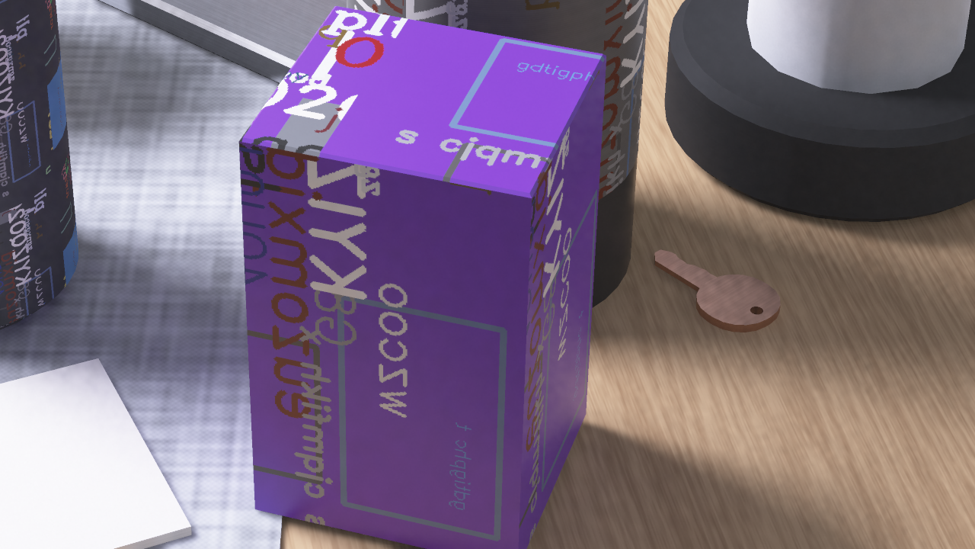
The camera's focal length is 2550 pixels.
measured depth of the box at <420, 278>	63.2 cm.
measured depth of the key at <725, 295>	77.8 cm.
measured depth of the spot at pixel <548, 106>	63.9 cm.
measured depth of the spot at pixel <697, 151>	83.1 cm.
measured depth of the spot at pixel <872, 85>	81.0 cm.
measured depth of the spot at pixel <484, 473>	66.3 cm.
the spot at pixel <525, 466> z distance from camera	66.3 cm.
